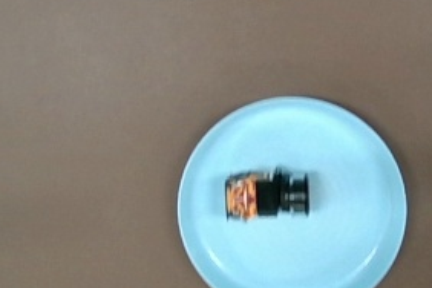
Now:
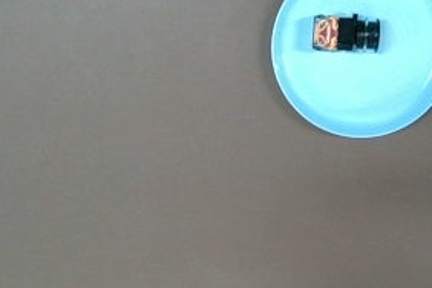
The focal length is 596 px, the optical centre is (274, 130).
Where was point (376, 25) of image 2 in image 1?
[303, 184]
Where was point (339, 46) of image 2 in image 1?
[259, 213]
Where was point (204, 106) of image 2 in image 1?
[108, 287]
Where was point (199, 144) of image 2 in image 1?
out of view
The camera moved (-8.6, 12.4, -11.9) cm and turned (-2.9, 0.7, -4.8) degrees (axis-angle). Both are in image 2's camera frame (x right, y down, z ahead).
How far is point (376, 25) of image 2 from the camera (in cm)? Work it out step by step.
Match in image 1: (303, 184)
Lens distortion: small
Without the rotation = (303, 184) rotated by (2.9, -0.7, 4.8) degrees = (292, 156)
Shift in y = 156 − 25 = 131 px
Pixels from centre = 156 − 130 = 26 px
Depth = (focal length × move down − pixels from centre × move ahead) ÷ shift = (596 × 12.4 − 26 × (-11.9)) ÷ 131 = (7390.4 − (-309.4)) ÷ 131 = 7699.8 ÷ 131 = 58.8 cm
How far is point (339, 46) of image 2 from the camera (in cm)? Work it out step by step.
Match in image 1: (259, 213)
Lens distortion: small
Without the rotation = (259, 213) rotated by (2.9, -0.7, 4.8) degrees = (246, 181)
Shift in y = 181 − 46 = 135 px
Pixels from centre = 181 − 130 = 51 px
Depth = (focal length × move down − pixels from centre × move ahead) ÷ shift = (596 × 12.4 − 51 × (-11.9)) ÷ 135 = (7390.4 − (-606.9)) ÷ 135 = 7997.3 ÷ 135 = 59.2 cm
